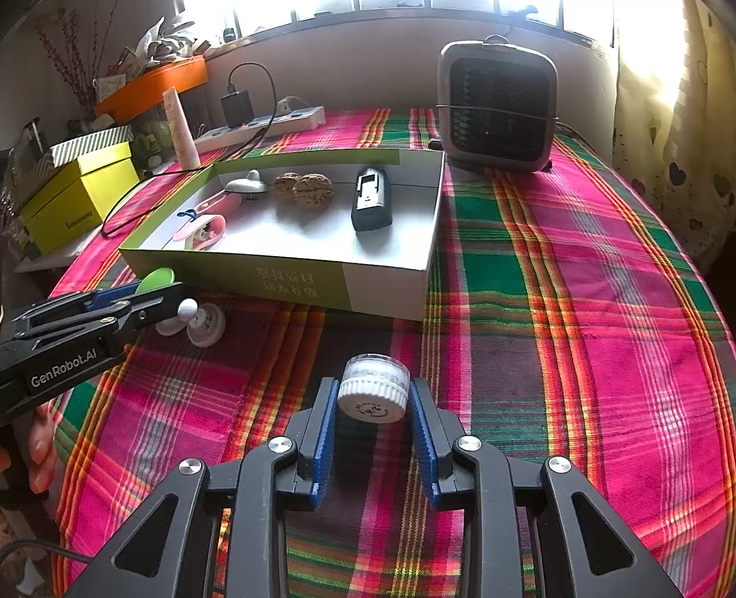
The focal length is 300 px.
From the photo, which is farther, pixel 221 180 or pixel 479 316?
pixel 221 180

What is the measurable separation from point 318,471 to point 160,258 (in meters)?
0.182

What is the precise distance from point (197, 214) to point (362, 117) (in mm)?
345

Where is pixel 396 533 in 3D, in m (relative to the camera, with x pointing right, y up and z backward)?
(0.011, -0.087, -0.087)

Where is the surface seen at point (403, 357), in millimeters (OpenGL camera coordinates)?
(17, -28, -140)

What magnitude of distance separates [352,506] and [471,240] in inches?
6.76

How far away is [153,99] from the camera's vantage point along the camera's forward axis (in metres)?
0.383

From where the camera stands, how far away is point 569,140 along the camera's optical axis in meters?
0.366

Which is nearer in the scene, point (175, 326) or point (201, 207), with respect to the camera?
point (175, 326)

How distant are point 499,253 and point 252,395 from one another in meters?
0.168

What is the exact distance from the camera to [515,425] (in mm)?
111

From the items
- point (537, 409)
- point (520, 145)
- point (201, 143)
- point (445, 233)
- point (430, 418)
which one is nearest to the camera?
point (430, 418)

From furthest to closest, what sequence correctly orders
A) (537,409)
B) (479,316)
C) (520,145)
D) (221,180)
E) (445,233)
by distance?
1. (221,180)
2. (520,145)
3. (445,233)
4. (479,316)
5. (537,409)

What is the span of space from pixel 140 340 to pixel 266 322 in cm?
10.2

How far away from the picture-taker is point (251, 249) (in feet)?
0.688

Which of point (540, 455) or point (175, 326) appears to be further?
point (175, 326)

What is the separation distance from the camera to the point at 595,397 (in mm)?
110

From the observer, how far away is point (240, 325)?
0.164 meters

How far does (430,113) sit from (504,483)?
535 mm

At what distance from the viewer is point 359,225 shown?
0.204m

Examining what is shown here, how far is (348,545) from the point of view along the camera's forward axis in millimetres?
86

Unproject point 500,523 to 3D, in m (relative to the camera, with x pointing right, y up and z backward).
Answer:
(0.028, -0.047, -0.046)

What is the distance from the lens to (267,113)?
56.9 cm
